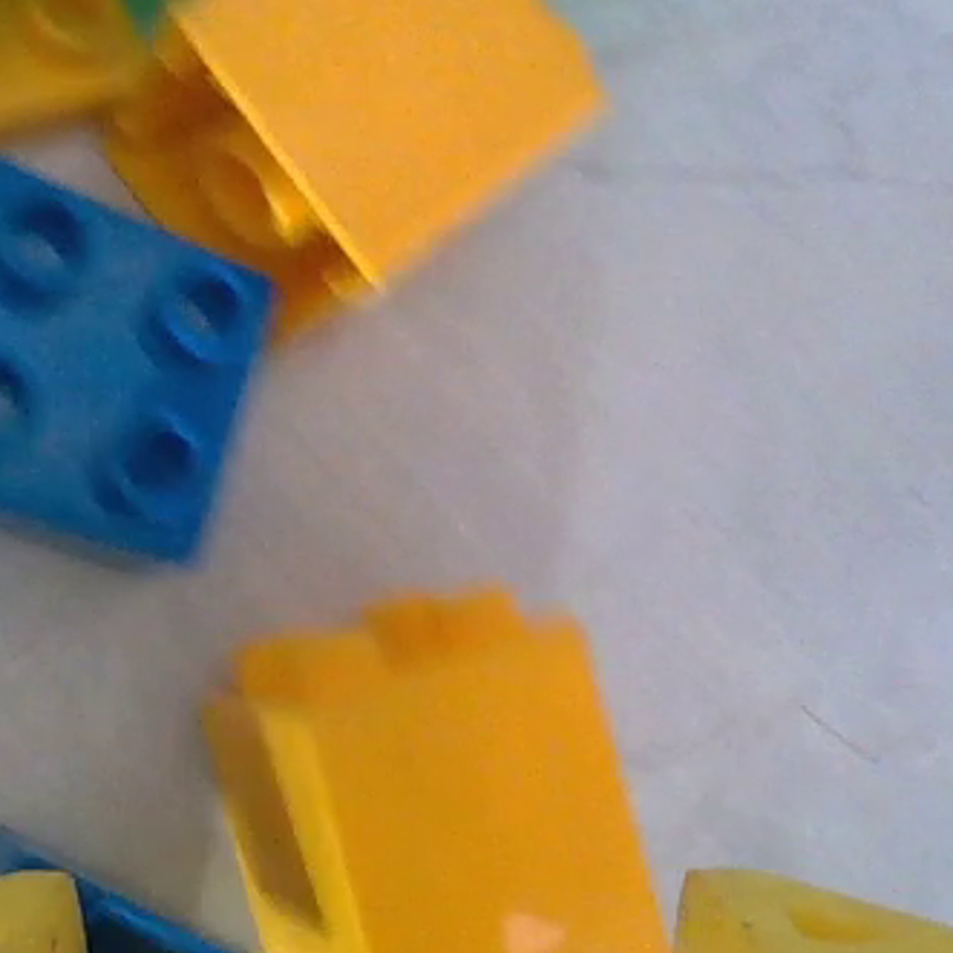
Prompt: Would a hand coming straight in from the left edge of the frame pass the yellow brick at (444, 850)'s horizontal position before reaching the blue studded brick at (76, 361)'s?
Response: no

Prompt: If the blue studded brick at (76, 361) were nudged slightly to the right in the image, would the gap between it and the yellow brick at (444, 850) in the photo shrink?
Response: yes

